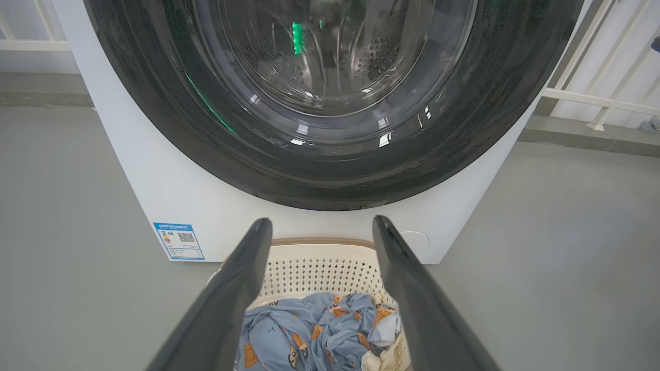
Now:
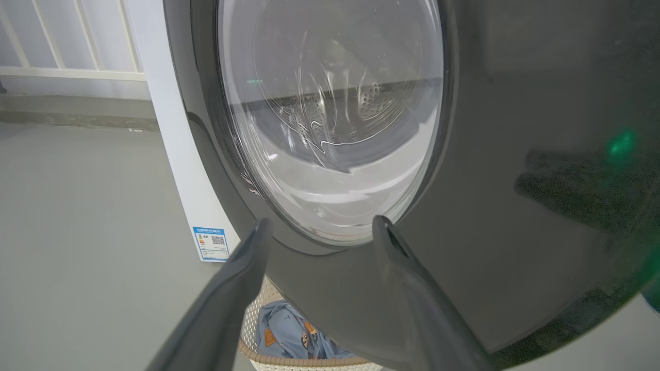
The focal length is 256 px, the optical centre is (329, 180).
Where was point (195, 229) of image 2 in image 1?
[156, 225]
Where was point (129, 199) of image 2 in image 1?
[88, 188]
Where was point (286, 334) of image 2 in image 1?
[270, 351]
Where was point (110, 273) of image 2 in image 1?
[63, 278]
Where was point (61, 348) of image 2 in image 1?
out of view
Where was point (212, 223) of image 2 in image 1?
[176, 219]
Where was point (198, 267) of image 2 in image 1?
[168, 268]
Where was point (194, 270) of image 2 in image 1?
[163, 272]
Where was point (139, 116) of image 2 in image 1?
hidden
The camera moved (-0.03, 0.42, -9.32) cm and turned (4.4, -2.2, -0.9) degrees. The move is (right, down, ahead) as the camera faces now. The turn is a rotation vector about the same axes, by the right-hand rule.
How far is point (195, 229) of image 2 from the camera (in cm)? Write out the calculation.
Same point in image 1: (156, 225)
Lens distortion: small
Corrected for the turn = (156, 225) rotated by (-4.4, 2.2, 0.9) degrees = (167, 242)
Disparity in x = 167 - 195 = -28 px
Pixels from centre = 167 - 329 = -162 px
Depth = (focal length * move right - pixels from centre * move ahead) / disparity = (256 * (-0.03) - (-162) * (-9.32)) / (-28) = (-7.68 - 1509.84) / (-28) = -1517.52 / (-28) = 54.2 cm
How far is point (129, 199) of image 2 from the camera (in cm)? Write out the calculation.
Same point in image 1: (88, 188)
Lens distortion: too large to triangulate
Depth ~ 77.0 cm
